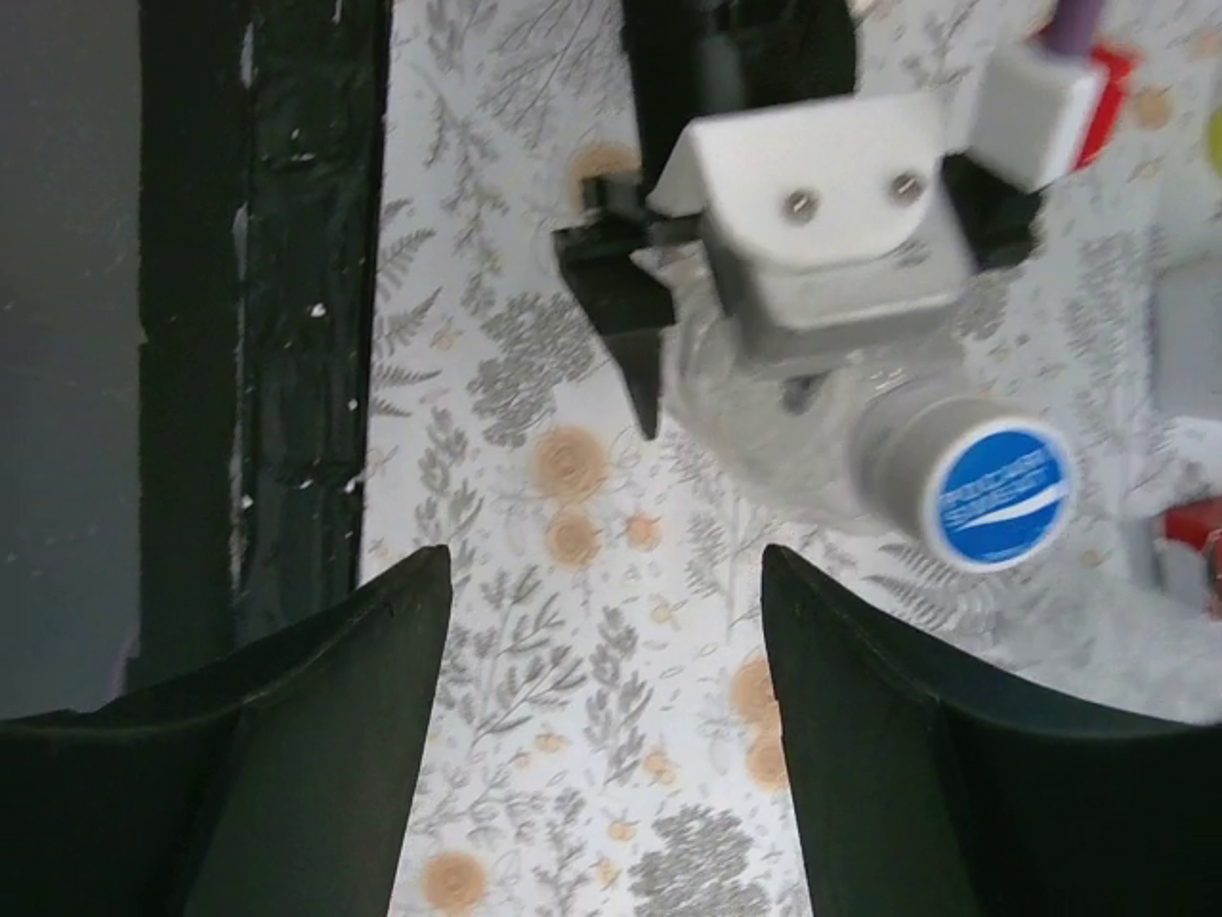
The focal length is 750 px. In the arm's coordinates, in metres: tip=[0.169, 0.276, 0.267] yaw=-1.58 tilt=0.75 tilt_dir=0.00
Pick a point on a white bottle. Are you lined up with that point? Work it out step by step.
White bottle: pixel (898, 447)
Going straight down, the gripper lands at: (618, 443)
Error right in the image ~ 0.053 m
Error up in the image ~ 0.024 m
Image right, in the arm's axes = (cos(yaw), sin(yaw)) = (cos(-1.58), sin(-1.58)) = (-0.009, -1.000)
Image up, in the arm's axes = (-sin(yaw), cos(yaw)) = (1.000, -0.009)
Move = error right * image right + error up * image up = 0.053 * (-0.009, -1.000) + 0.024 * (1.000, -0.009) = (0.024, -0.053) m
Goal = tip + move = (0.169, 0.276) + (0.024, -0.053) = (0.193, 0.223) m
Length of the move = sqrt(0.024**2 + (-0.053)**2) = 0.058 m
Lined up (within 0.02 m)? 0.058 >= 0.02, so no
